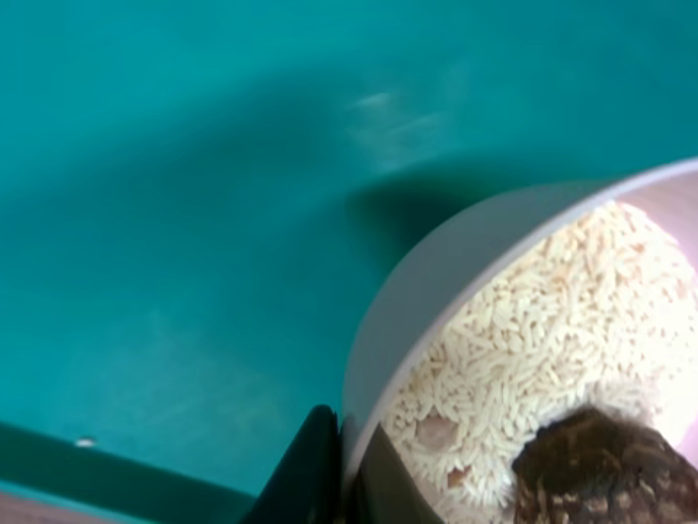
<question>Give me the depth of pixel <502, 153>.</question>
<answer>approximately 17.0 cm</answer>
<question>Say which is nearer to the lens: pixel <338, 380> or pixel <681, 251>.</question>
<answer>pixel <681, 251></answer>
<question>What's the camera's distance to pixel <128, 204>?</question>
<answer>approximately 15.9 cm</answer>
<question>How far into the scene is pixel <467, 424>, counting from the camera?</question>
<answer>approximately 11.8 cm</answer>
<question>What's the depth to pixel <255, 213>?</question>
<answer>approximately 16.5 cm</answer>
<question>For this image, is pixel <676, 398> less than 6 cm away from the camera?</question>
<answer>no</answer>
